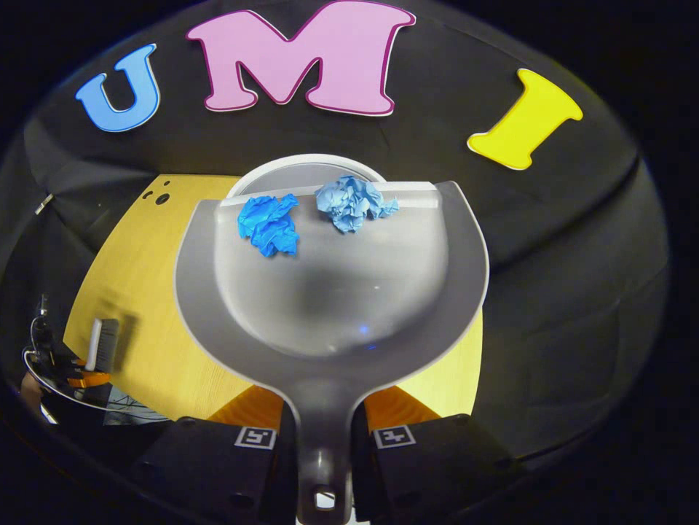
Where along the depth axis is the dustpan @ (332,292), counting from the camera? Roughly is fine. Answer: roughly 16 centimeters
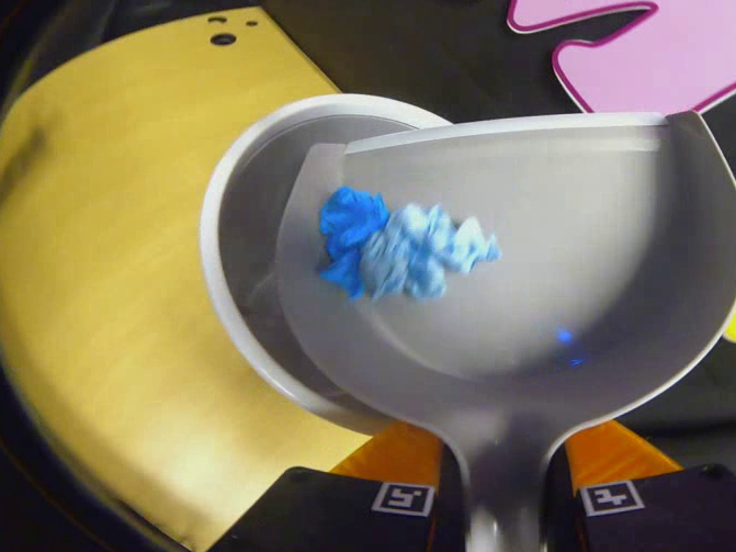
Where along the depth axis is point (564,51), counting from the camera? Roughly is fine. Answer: roughly 21 centimeters
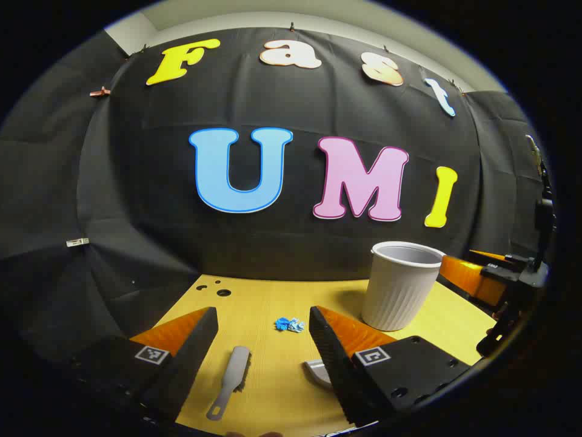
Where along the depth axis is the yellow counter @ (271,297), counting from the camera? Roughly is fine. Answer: roughly 65 centimeters
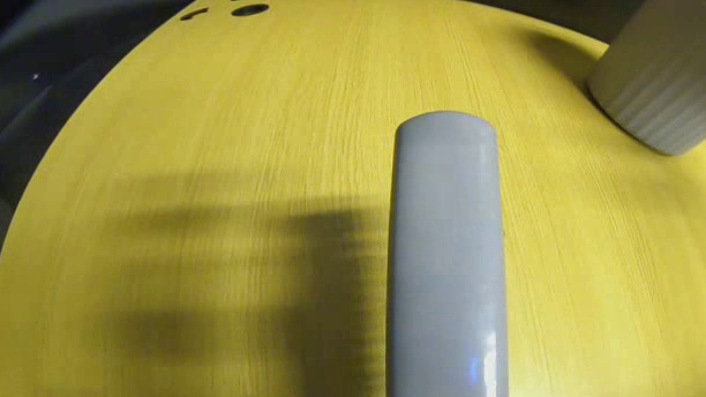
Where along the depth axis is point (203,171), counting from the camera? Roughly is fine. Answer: roughly 24 centimeters
